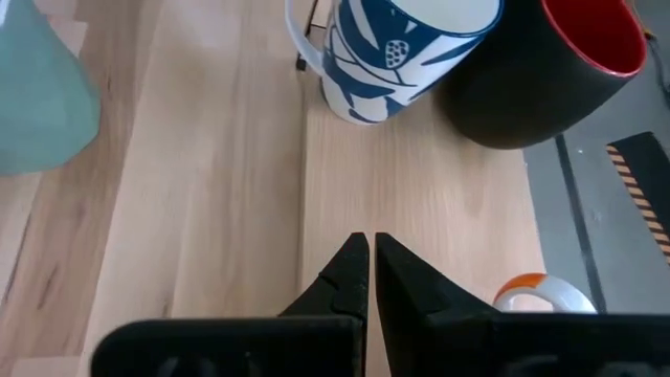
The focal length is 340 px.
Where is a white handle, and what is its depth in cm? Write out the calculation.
Position in the image: (542, 286)
Edges: (499, 291), (583, 293)
Size in the image = sqrt((583 - 499)**2 + (293 - 291)**2) = 84 px
Physical size ~ 4.1 cm
Distance from the camera = focal length * physical size / size in the image = 340 * 4.1 / 84 = 16.6 cm
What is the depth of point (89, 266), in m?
0.21
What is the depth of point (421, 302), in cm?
6.4
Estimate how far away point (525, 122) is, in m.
0.23
